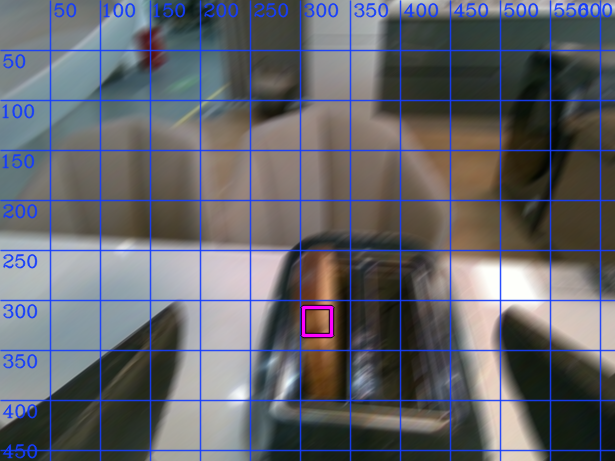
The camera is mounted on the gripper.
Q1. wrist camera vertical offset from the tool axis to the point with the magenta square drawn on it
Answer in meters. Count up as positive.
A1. -0.106

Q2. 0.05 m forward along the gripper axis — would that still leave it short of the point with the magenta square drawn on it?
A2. Yes

